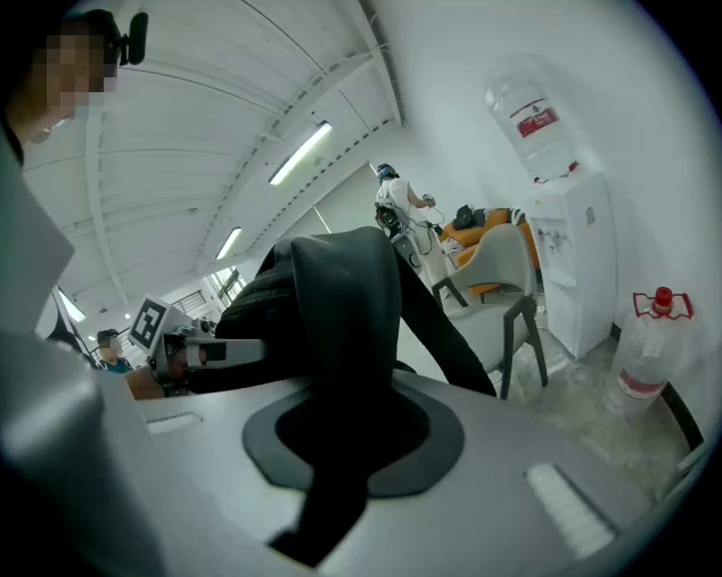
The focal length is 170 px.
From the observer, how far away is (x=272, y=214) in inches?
156.18

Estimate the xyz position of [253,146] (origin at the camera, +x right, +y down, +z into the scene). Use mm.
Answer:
(-1419, -1873, 1648)

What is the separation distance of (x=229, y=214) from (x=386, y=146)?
3.435 meters

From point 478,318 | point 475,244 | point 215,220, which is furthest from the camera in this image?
point 215,220

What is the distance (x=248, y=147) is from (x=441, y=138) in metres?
2.532

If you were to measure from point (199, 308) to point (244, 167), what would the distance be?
5.496 metres

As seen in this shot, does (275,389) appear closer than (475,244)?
Yes

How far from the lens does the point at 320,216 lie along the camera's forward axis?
13.627ft

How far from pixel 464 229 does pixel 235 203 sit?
3698 mm

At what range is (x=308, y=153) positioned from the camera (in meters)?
2.526

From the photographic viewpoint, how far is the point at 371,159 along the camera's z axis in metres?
3.151

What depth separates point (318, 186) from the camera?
12.163 feet

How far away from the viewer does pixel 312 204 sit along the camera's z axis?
395.8 centimetres

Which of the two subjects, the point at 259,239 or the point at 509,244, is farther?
the point at 259,239

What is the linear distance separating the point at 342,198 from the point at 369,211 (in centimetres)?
73.6

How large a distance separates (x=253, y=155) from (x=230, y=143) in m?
0.476

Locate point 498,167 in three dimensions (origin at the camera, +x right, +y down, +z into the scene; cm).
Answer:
(115.2, -100.2, 103.4)

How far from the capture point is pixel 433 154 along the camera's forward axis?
7.743 ft

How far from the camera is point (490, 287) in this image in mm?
1313

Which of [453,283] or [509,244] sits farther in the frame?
[453,283]

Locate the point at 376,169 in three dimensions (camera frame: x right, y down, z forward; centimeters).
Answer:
(33.5, -256.7, 325.0)

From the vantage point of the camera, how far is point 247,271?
18.337 ft

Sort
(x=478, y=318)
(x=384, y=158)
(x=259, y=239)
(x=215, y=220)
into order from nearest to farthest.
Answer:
(x=478, y=318)
(x=215, y=220)
(x=384, y=158)
(x=259, y=239)
